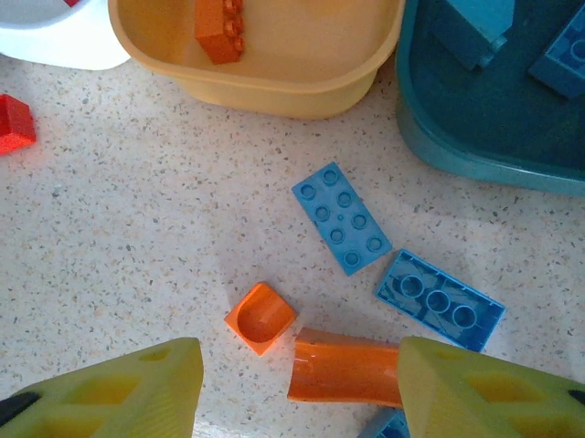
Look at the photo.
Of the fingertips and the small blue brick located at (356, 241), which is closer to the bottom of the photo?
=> The fingertips.
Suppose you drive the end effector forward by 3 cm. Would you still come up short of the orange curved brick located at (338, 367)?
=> Yes.
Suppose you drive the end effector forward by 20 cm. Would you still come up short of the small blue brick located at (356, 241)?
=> No.
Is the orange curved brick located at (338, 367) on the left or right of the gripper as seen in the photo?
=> Right.
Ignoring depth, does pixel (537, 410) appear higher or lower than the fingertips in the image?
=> Lower.
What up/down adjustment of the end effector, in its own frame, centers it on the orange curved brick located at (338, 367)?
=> 8.9 cm down.
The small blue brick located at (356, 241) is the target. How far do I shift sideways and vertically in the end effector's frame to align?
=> 3.5 cm right, then 3.0 cm down.
